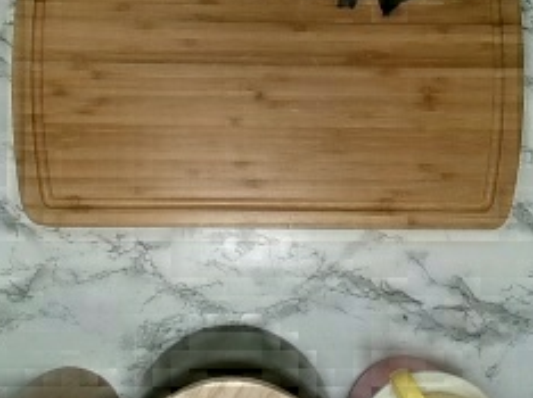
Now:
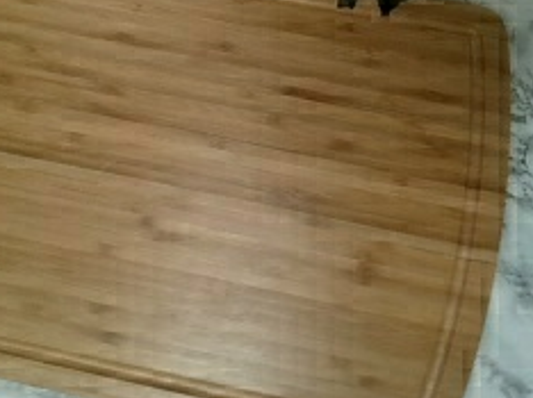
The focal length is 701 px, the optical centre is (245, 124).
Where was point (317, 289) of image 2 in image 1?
[398, 120]
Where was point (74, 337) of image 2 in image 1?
[226, 189]
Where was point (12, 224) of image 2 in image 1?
[159, 116]
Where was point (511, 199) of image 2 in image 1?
[524, 29]
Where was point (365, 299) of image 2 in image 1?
[434, 120]
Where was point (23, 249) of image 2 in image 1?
[172, 132]
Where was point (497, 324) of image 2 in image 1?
[528, 121]
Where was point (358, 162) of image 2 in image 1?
[410, 21]
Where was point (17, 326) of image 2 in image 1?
[181, 189]
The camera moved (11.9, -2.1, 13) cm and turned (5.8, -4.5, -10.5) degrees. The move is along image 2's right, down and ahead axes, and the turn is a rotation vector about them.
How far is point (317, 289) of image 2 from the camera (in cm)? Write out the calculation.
Same point in image 1: (398, 120)
Lens distortion: small
Without the rotation = (398, 120) rotated by (-5.8, 4.5, 10.5) degrees = (449, 225)
Parallax in x = 449 - 317 = 132 px
Pixels from centre = 449 - 245 = 204 px
Depth = (focal length · move right - pixels from centre · move ahead) / parallax = (701 · 11.9 - 204 · 13) / 132 = (8341.9 - 2652) / 132 = 5689.9 / 132 = 43.1 cm
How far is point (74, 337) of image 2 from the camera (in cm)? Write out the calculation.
Same point in image 1: (226, 189)
Lens distortion: small
Without the rotation = (226, 189) rotated by (-5.8, 4.5, 10.5) degrees = (263, 262)
Parallax in x = 263 - 74 = 189 px
Pixels from centre = 263 - 245 = 18 px
Depth = (focal length · move right - pixels from centre · move ahead) / parallax = (701 · 11.9 - 18 · 13) / 189 = (8341.9 - 234) / 189 = 8107.9 / 189 = 42.9 cm
